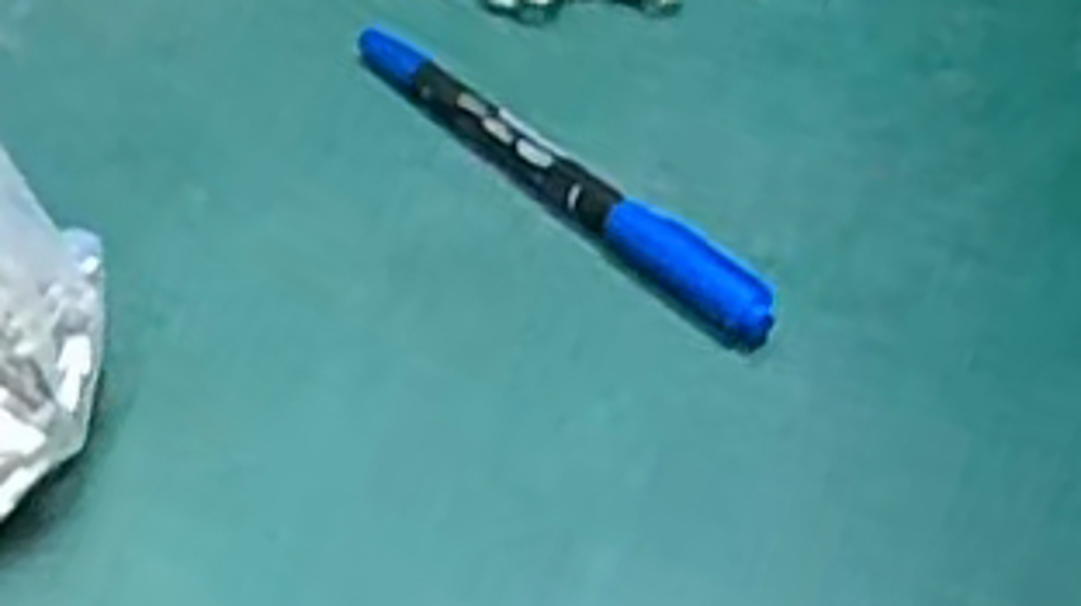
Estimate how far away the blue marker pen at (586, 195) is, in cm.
43.7
